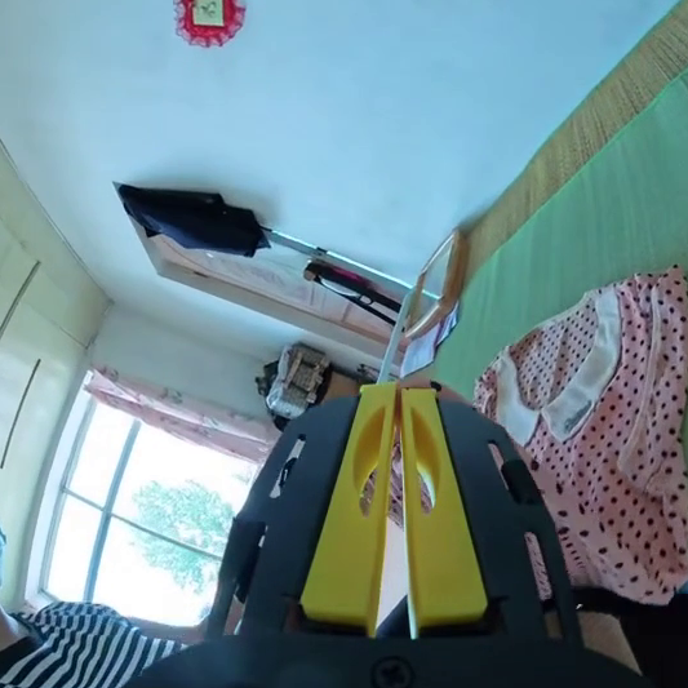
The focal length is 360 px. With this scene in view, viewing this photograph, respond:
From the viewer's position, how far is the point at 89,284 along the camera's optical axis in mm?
3744

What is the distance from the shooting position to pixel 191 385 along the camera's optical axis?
4.132m

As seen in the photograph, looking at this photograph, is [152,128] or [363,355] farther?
[363,355]

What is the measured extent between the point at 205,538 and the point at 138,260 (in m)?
3.152

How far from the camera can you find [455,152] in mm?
1313

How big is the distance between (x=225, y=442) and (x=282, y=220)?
2.828 m

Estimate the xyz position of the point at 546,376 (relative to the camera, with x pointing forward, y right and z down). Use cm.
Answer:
(67.5, 42.0, 5.8)

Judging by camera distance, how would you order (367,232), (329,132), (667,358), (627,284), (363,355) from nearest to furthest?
(667,358) < (627,284) < (329,132) < (367,232) < (363,355)

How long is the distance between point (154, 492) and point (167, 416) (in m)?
0.966

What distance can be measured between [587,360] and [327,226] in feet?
5.525

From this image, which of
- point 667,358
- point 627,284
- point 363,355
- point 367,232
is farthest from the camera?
point 363,355

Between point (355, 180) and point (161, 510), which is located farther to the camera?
point (161, 510)

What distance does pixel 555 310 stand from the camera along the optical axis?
2.449 ft

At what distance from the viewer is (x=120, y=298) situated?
410.2cm

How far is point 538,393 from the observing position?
26.77 inches

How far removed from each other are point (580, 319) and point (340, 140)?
49.58 inches

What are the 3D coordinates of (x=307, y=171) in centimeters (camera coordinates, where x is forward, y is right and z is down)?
(167.4, -19.1, -83.3)

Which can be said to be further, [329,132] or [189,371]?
[189,371]

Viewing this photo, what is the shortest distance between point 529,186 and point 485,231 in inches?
12.23

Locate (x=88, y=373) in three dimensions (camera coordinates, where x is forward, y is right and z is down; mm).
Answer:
(3994, -3222, 257)

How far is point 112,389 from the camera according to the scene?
3947 millimetres

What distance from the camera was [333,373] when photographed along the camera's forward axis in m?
3.668

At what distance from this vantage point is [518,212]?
1.164 meters
